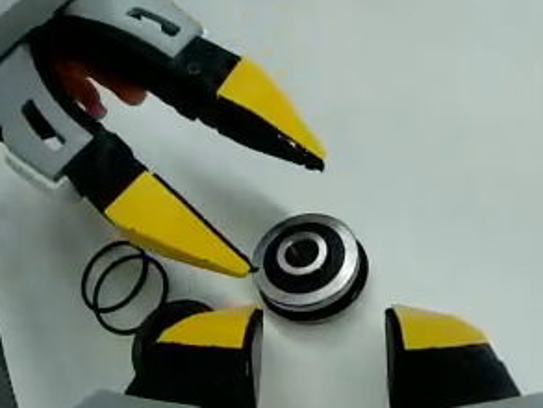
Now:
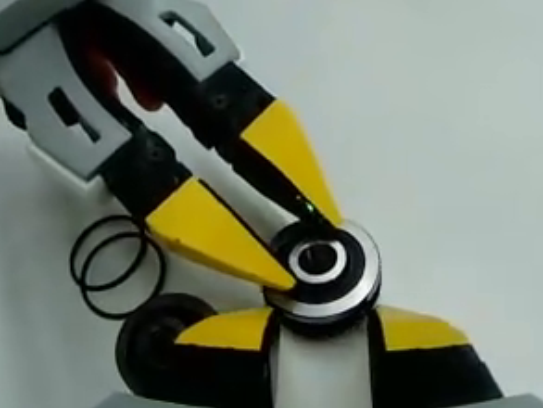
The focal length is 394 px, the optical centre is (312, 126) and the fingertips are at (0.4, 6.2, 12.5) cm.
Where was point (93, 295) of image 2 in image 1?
[106, 316]
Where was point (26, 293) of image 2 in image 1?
[46, 325]
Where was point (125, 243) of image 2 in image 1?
[129, 265]
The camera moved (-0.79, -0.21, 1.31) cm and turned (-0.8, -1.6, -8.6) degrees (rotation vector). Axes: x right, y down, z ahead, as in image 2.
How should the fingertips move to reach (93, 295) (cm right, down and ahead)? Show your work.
Same point in image 1: (106, 316)
Lens distortion: significant, but it mostly cancels in the depth
With the camera's turn undone = (106, 316) rotated by (0.8, 1.6, 8.6) degrees = (96, 275)
Disparity in y = 275 - 295 = -20 px
Pixels from centre = 275 - 126 = 149 px
Depth = (focal length · move down - pixels from centre · move ahead) / disparity = (394 · (-0.21) - 149 · 1.31) / (-20) = (-82.74 - 195.19) / (-20) = -277.93 / (-20) = 13.9 cm
Right of the camera ≈ -9.4 cm
Down from the camera ≈ 7.3 cm
From the fingertips = (right, down, depth) - fingertips = (-9.4, 7.3, 13.9) - (0.4, 6.2, 12.5) = (-9.8, 1.1, 1.4) cm
If I closed now, would that point be between the fingertips? no
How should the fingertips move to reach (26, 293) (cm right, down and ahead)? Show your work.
Same point in image 1: (46, 325)
Lens distortion: too large to triangulate
Estimated depth ≈ 14.1 cm
Right of the camera ≈ -13.9 cm
Down from the camera ≈ 8.2 cm
From the fingertips = (right, down, depth) - fingertips = (-13.9, 8.2, 14.1) - (0.4, 6.2, 12.5) = (-14.3, 2.0, 1.6) cm
If I closed now, would that point be between the fingertips? no
